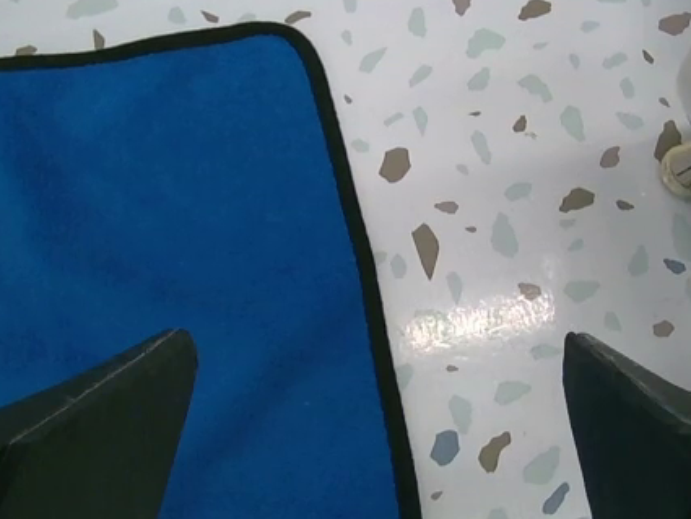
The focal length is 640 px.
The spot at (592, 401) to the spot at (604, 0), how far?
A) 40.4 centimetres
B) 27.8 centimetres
B
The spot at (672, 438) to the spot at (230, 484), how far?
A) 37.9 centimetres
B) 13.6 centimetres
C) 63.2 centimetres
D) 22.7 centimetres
D
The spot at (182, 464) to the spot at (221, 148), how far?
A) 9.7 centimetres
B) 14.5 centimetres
B
